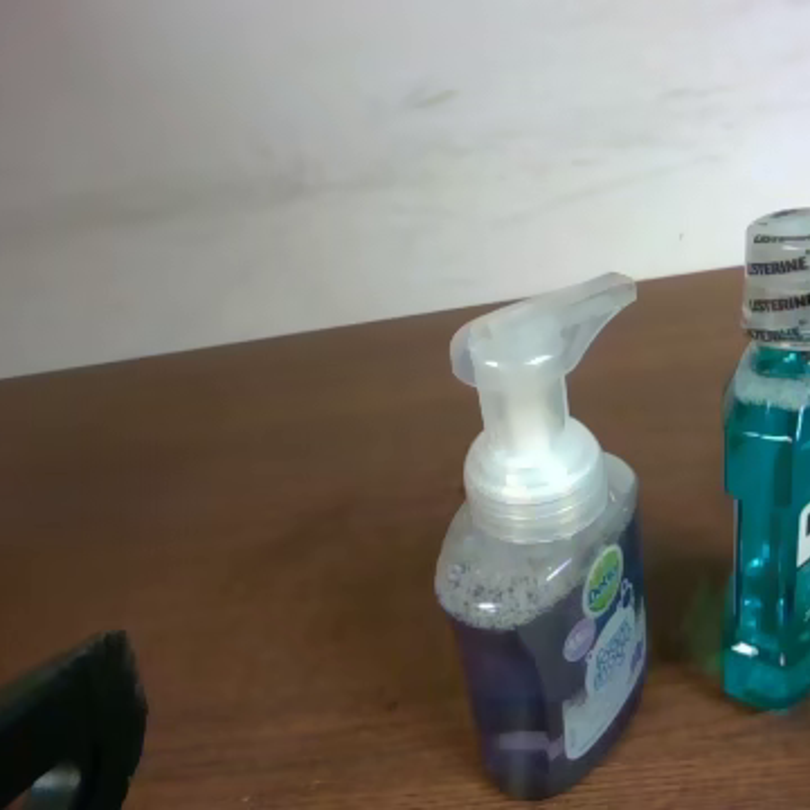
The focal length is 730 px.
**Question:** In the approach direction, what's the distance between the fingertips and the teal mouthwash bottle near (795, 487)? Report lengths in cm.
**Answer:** 10.9 cm

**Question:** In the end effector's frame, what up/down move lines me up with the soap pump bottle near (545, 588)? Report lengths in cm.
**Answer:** down: 6.3 cm

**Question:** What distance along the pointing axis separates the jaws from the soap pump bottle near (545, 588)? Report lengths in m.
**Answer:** 0.089 m

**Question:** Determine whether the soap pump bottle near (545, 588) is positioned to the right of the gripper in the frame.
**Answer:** yes

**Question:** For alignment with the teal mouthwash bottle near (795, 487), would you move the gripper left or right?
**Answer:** right

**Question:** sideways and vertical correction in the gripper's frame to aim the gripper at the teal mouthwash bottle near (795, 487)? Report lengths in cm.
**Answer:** right: 8.6 cm and down: 4.2 cm

